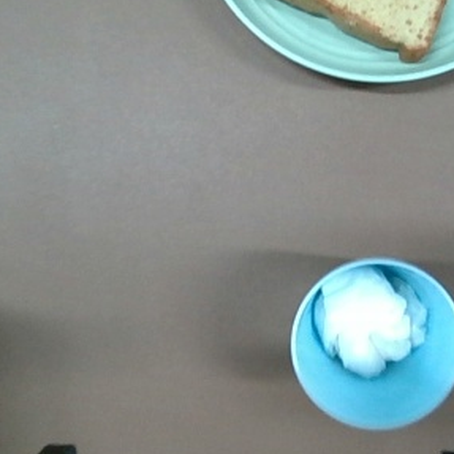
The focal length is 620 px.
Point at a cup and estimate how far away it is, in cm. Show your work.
Position in the image: (413, 386)
Endpoints: (378, 258), (378, 429)
Apparent size = 429 - 258 = 171 px
Actual size: about 8.6 cm
Distance = focal length * actual size / apparent size = 620 * 8.6 / 171 = 31.2 cm
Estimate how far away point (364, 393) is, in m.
0.310
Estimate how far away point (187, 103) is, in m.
0.344
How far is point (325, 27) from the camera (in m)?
0.329
